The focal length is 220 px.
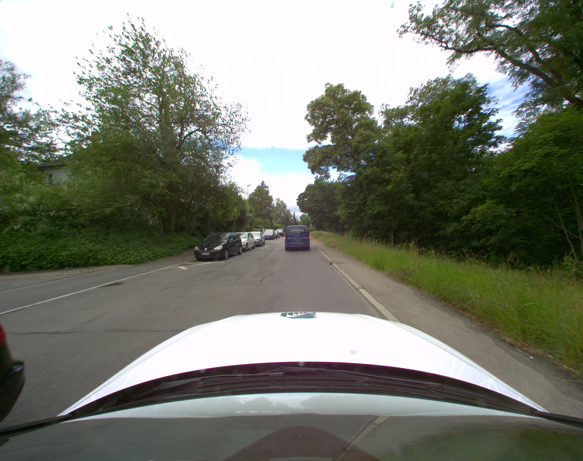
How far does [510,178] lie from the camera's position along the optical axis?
12.1 meters

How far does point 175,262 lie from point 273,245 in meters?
11.8

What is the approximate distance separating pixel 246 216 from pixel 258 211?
130 feet

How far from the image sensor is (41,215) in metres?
9.36

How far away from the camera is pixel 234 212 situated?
23.7 meters

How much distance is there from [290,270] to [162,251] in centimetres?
787

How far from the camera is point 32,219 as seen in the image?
9314 millimetres

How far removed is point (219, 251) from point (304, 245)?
617 centimetres

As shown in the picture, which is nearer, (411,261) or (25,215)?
(411,261)

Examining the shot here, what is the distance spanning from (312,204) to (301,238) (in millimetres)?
19677

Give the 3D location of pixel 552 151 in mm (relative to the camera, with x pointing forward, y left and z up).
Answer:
(8380, -9890, 2946)

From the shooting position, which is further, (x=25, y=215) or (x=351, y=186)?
(x=351, y=186)

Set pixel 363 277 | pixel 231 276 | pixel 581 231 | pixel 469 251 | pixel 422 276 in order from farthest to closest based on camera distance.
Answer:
pixel 469 251 → pixel 581 231 → pixel 231 276 → pixel 363 277 → pixel 422 276

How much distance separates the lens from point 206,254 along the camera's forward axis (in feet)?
36.4

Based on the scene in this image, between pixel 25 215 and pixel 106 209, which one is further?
pixel 106 209

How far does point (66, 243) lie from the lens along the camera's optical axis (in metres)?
9.09

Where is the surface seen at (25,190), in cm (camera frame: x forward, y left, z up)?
(1171, 1451, 207)

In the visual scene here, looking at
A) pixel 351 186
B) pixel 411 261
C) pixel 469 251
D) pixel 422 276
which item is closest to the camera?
pixel 422 276

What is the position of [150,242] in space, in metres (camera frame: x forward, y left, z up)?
(11.61, 7.72, -0.69)

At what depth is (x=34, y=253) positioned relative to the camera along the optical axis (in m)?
8.57

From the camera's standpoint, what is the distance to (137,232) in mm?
11349

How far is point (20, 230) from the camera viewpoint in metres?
8.93

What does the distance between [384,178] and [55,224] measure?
18.2m
